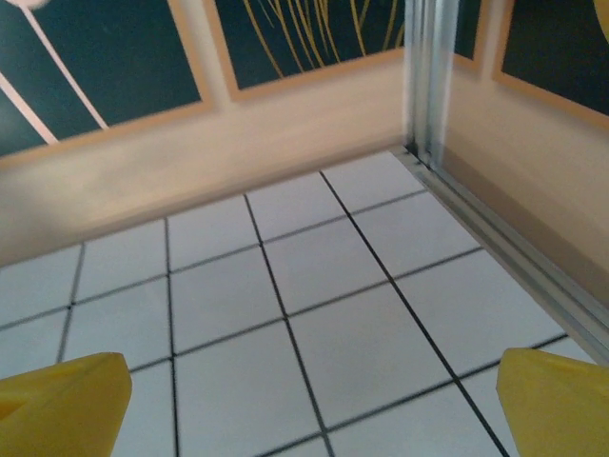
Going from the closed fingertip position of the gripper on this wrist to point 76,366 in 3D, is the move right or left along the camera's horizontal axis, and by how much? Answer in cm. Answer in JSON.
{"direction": "left", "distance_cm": 5.2}

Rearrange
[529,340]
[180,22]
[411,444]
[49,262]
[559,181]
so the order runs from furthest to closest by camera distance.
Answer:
[49,262] > [180,22] > [559,181] > [529,340] > [411,444]

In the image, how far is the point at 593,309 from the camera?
0.301 metres

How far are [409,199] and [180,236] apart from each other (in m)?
0.262

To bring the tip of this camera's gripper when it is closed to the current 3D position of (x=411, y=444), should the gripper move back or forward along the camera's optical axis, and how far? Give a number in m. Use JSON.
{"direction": "forward", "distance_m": 0.146}

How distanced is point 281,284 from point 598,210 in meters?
0.282

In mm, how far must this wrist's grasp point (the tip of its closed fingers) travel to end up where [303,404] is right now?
197

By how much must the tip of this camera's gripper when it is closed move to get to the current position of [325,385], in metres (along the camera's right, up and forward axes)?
(0.014, -0.078, 0.184)

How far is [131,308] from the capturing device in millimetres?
360

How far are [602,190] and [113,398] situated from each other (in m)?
0.372

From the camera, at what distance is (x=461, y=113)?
45.2cm

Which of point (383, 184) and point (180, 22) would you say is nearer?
point (180, 22)

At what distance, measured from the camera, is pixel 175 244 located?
1.379 feet

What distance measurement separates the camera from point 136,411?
28.3 centimetres

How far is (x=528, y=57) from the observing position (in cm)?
33.8

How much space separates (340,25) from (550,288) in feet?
1.124

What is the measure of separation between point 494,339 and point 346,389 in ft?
0.389

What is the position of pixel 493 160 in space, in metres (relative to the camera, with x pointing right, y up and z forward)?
(0.213, 0.081, 0.421)

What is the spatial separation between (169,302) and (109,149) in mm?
194

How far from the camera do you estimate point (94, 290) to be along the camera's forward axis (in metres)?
0.385

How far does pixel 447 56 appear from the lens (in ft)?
1.429

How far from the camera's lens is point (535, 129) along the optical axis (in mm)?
353

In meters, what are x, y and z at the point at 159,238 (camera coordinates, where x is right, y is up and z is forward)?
(-0.167, -0.007, 0.432)

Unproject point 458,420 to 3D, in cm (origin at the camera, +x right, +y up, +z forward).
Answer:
(10.1, -12.4, 24.6)

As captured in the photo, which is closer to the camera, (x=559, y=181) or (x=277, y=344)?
(x=277, y=344)

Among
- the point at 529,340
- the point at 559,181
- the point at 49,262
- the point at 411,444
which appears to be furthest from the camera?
the point at 49,262

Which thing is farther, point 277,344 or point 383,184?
point 383,184
